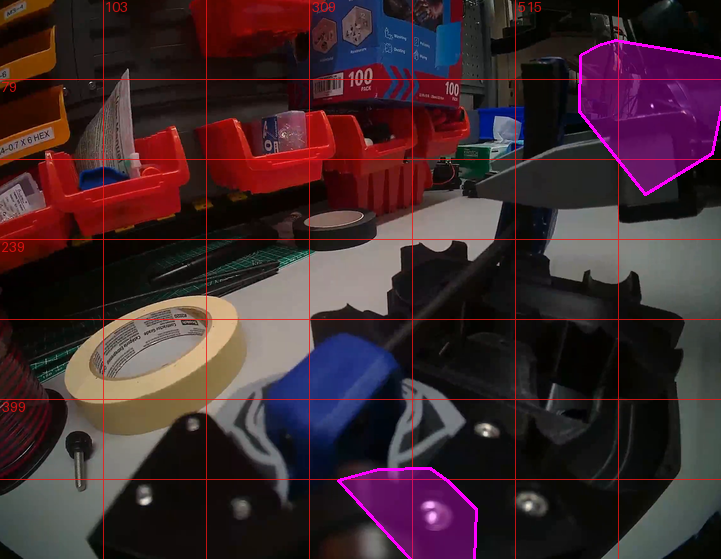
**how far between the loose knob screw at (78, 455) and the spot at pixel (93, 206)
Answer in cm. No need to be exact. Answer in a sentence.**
From the loose knob screw at (78, 455) to the spot at pixel (93, 206) it is 17 centimetres.

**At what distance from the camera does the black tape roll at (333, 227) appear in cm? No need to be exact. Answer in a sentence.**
The black tape roll at (333, 227) sits 37 centimetres from the camera.

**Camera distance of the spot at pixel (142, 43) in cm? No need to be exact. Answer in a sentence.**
The z-distance from the camera to the spot at pixel (142, 43) is 30 centimetres.

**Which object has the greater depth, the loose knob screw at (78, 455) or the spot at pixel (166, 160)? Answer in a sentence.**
Comparing how far the loose knob screw at (78, 455) and the spot at pixel (166, 160) are from the camera, the farther is the spot at pixel (166, 160).

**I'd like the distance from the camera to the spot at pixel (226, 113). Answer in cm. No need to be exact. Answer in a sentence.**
The spot at pixel (226, 113) has a depth from the camera of 41 centimetres.

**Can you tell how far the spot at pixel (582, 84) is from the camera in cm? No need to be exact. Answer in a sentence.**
The distance between the lens and the spot at pixel (582, 84) is 166 centimetres.

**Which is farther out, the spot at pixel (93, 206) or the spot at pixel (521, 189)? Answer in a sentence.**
Checking the spot at pixel (93, 206) against the spot at pixel (521, 189), the farther from the camera turns out to be the spot at pixel (93, 206).

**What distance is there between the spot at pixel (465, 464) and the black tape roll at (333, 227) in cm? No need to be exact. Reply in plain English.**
Straight-line distance, the spot at pixel (465, 464) to the black tape roll at (333, 227): 32 centimetres.

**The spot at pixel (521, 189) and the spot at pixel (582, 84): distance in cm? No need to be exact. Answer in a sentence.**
A straight line from the spot at pixel (521, 189) to the spot at pixel (582, 84) would be 233 centimetres long.

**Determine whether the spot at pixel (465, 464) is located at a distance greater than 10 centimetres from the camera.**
Nope

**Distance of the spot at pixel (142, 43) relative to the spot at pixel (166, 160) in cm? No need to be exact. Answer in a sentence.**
The vector from the spot at pixel (166, 160) to the spot at pixel (142, 43) has a length of 22 centimetres.

